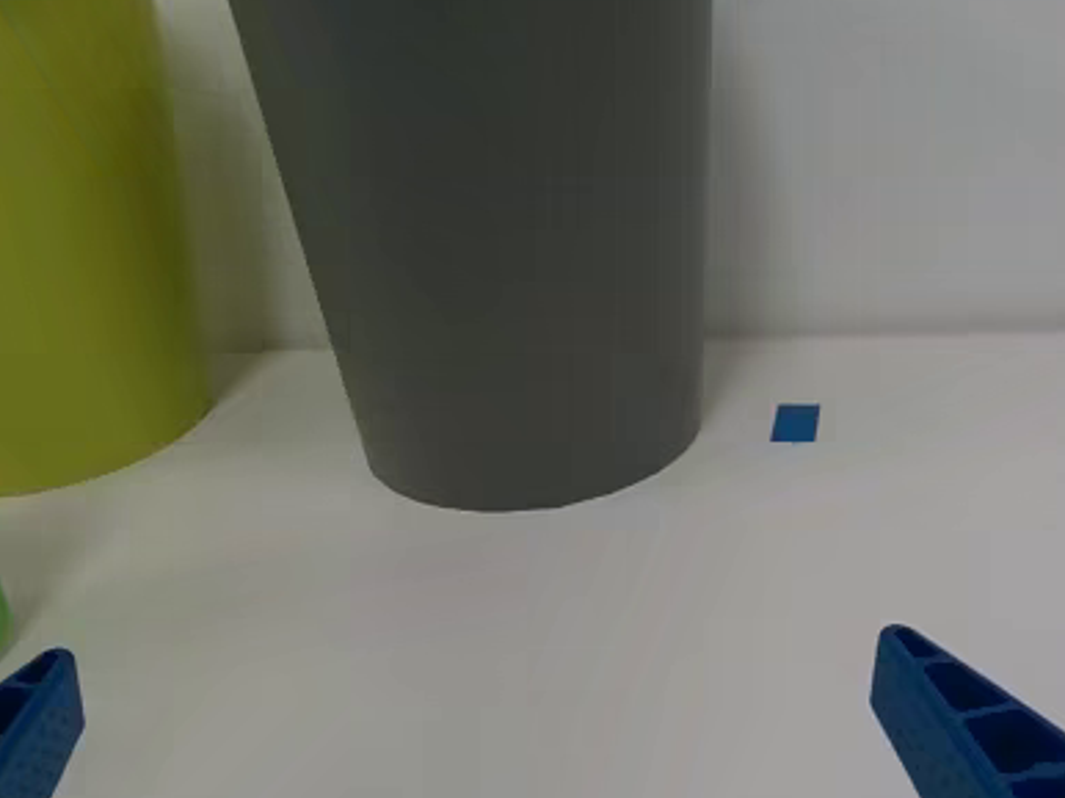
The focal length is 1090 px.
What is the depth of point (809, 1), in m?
0.511
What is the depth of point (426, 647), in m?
0.365
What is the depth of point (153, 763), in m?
0.329
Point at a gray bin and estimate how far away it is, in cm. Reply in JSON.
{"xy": [495, 183], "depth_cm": 38.4}
